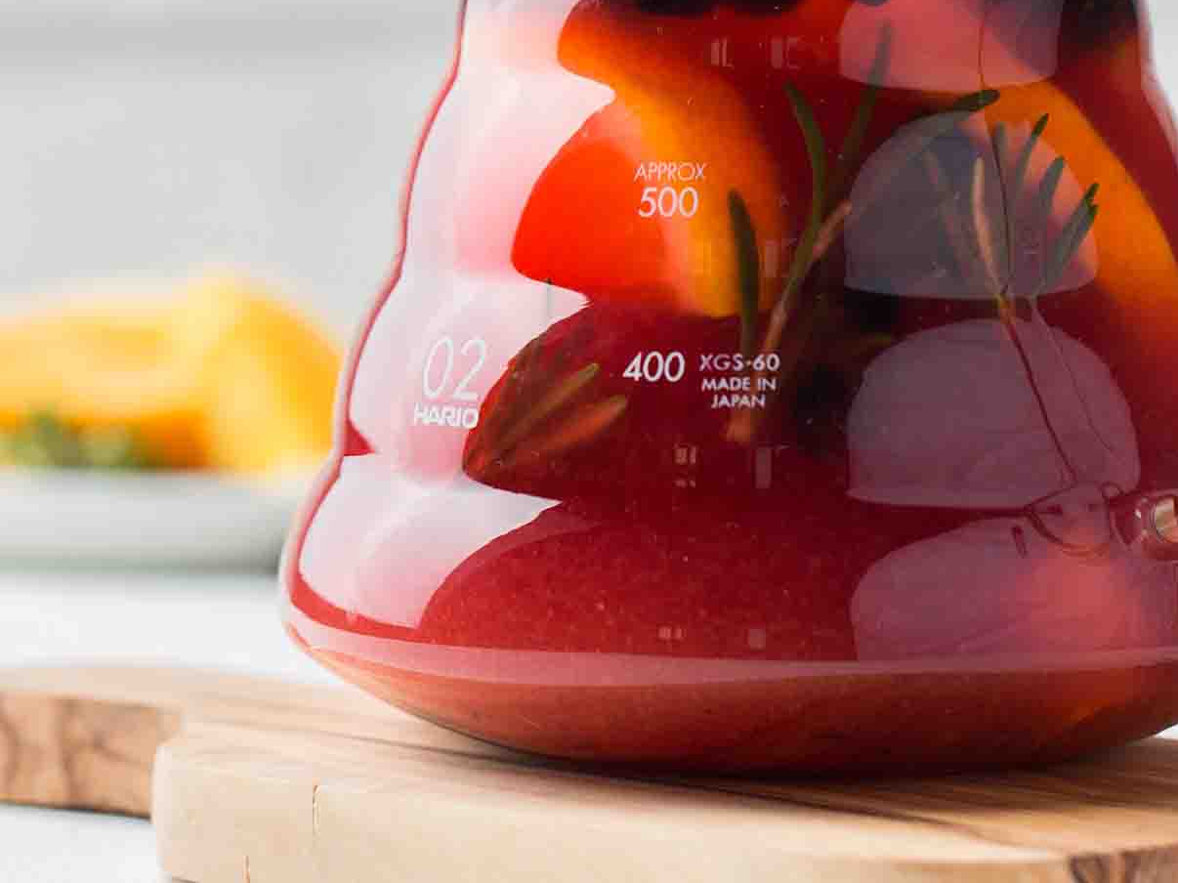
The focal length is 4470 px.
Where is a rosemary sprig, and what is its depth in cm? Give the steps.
Location: (815, 188)
Opposite edges: (790, 299), (797, 89)
Apparent size = √((797 - 790)² + (299 - 89)²) = 210 px
Actual size ≈ 2.5 cm
Distance from the camera = focal length · actual size / apparent size = 4470 · 2.5 / 210 = 53.2 cm
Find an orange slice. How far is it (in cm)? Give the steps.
Location: (651, 176)
Opposite edges: (645, 26), (659, 302)
Apparent size = √((659 - 645)² + (302 - 26)²) = 276 px
Actual size ≈ 3.3 cm
Distance from the camera = focal length · actual size / apparent size = 4470 · 3.3 / 276 = 53.4 cm
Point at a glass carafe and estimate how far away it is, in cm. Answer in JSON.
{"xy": [825, 273], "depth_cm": 52.4}
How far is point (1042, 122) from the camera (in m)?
0.54
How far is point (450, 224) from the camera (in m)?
0.56
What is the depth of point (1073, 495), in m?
0.53
